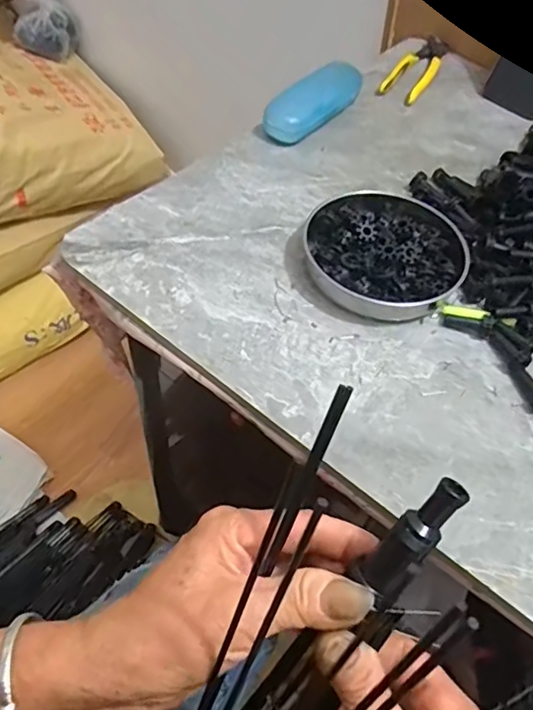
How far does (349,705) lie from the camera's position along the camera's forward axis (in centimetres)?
23.4

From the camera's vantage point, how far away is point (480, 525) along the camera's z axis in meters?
0.37

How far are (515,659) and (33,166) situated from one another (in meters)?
1.29

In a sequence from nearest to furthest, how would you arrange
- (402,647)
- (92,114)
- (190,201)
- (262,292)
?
1. (402,647)
2. (262,292)
3. (190,201)
4. (92,114)

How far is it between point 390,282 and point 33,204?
919mm

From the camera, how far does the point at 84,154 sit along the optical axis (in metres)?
1.19

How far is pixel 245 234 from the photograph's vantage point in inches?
21.03

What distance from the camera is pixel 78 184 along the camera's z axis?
119.4cm

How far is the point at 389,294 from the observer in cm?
47.6

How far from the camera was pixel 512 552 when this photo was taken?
36.1 centimetres

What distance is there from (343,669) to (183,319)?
0.969 feet

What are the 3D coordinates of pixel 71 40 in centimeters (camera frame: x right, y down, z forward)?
(-44.4, -71.2, 134.7)

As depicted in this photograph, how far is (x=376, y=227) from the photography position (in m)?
0.50

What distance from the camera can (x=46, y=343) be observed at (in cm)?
133.6

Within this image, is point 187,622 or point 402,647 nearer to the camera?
point 187,622

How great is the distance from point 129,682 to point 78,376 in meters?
1.19

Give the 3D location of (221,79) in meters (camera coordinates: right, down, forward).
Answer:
(-0.147, -0.911, 1.951)

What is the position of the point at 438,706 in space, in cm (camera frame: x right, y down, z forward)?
(7.6, 15.5, 23.9)

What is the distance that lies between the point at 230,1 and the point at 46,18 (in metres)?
0.71

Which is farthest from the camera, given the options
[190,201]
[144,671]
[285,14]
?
[285,14]

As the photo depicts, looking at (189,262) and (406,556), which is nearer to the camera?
(406,556)

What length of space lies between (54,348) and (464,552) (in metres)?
1.20

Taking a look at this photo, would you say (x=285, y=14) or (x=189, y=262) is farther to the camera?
(x=285, y=14)
